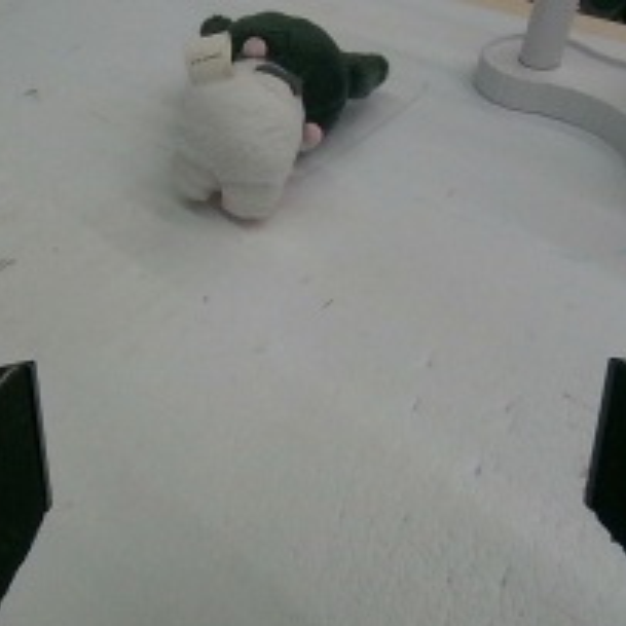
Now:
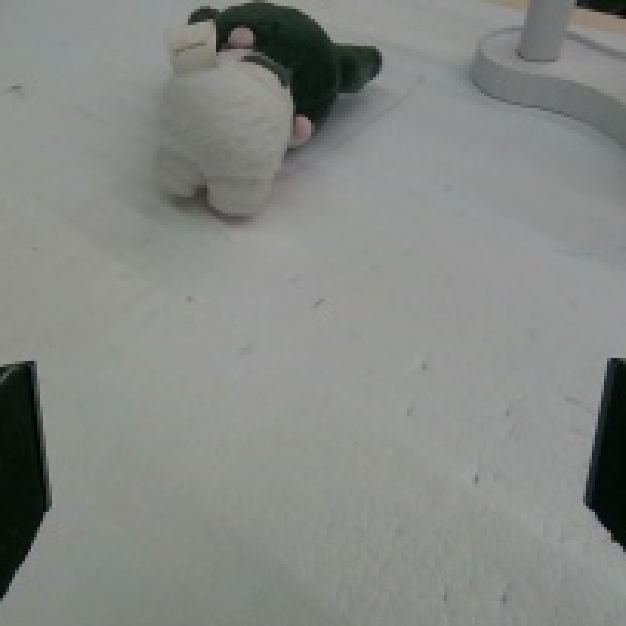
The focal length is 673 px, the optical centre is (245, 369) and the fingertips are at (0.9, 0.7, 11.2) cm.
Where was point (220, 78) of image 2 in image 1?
[235, 88]
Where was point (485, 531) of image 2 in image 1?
[486, 519]
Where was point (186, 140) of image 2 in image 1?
[202, 147]
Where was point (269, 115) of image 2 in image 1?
[282, 124]
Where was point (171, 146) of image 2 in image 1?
[187, 152]
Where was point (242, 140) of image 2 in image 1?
[255, 147]
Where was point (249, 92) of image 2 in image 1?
[263, 102]
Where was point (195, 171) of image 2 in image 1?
[211, 176]
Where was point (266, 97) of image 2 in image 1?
[279, 106]
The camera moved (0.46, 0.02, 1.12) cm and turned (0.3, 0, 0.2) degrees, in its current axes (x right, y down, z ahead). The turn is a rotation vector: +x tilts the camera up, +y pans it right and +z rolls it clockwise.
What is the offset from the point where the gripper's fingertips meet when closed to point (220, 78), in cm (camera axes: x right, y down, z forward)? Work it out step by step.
Same point in image 1: (235, 88)
Lens distortion: small
Corrected for the turn = (235, 88) rotated by (-0.3, 0, -0.2) degrees = (234, 92)
Parallax in x = 234 − 220 = 14 px
Pixels from centre = 234 − 245 = -11 px
Depth = (focal length × move right − pixels from centre × move ahead) ÷ parallax = (673 × 0.46 − (-11) × 1.12) ÷ 14 = (309.58 − (-12.32)) ÷ 14 = 321.9 ÷ 14 = 23.0 cm
Right of the camera = (x − centre x) × depth ÷ focal length = (220 − 245) × 23.0 ÷ 673 = -0.9 cm
Down from the camera = (y − centre y) × depth ÷ focal length = (78 − 369) × 23.0 ÷ 673 = -9.9 cm
From the fingertips = (right, down, depth) − fingertips = (-0.9, -9.9, 23.0) − (0.9, 0.7, 11.2) = (-1.8, -10.6, 11.8) cm
Is that point where the fingertips would close? no
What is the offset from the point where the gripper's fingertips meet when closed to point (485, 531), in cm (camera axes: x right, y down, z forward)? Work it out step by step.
Same point in image 1: (486, 519)
Lens distortion: small
Corrected for the turn = (486, 519) rotated by (-0.3, 0, -0.2) degrees = (487, 522)
Parallax in y = 522 − 531 = -9 px, too small to triangulate
Estimated depth ≈ 16.7 cm
Right of the camera = (x − centre x) × depth ÷ focal length = (485 − 245) × 16.7 ÷ 673 = 6.0 cm
Down from the camera = (y − centre y) × depth ÷ focal length = (531 − 369) × 16.7 ÷ 673 = 4.0 cm
From the fingertips = (right, down, depth) − fingertips = (6.0, 4.0, 16.7) − (0.9, 0.7, 11.2) = (5.1, 3.3, 5.5) cm
Is that point where the fingertips would close? no
